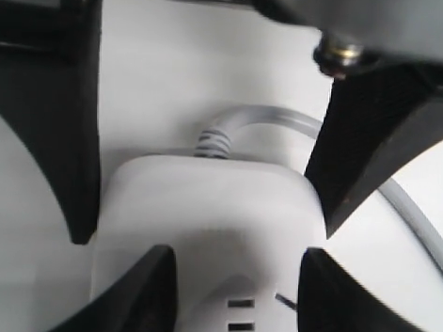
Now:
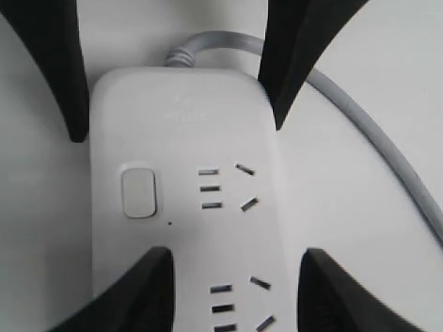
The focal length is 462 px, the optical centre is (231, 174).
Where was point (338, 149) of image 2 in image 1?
[393, 261]
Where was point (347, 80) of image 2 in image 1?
[408, 175]
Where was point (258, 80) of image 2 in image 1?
[306, 177]
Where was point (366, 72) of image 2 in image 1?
[430, 167]
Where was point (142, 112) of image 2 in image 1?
[165, 221]
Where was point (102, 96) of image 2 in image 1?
[116, 195]
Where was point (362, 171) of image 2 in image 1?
[420, 293]
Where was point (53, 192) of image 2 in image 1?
[40, 303]
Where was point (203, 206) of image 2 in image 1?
out of view
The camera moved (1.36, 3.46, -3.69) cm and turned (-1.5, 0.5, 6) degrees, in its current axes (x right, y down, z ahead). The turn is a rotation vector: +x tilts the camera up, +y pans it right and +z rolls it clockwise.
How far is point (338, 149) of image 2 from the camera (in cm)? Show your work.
Same point in image 1: (393, 261)
Lens distortion: small
Corrected for the turn = (393, 261) rotated by (1.5, -0.5, -6) degrees = (395, 231)
Shift in y = 231 - 149 = 82 px
Pixels from centre = 231 - 174 = 57 px
Depth = (focal length · move down - pixels from centre · move ahead) / shift = (462 · 3.46 - 57 · (-3.69)) / 82 = (1598.52 - (-210.33)) / 82 = 1808.85 / 82 = 22.1 cm
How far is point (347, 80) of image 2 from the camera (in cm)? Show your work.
Same point in image 1: (408, 175)
Lens distortion: small
Corrected for the turn = (408, 175) rotated by (1.5, -0.5, -6) degrees = (402, 145)
Shift in y = 145 - 80 = 65 px
Pixels from centre = 145 - 174 = -29 px
Depth = (focal length · move down - pixels from centre · move ahead) / shift = (462 · 3.46 - (-29) · (-3.69)) / 65 = (1598.52 - 107.01) / 65 = 1491.51 / 65 = 22.9 cm
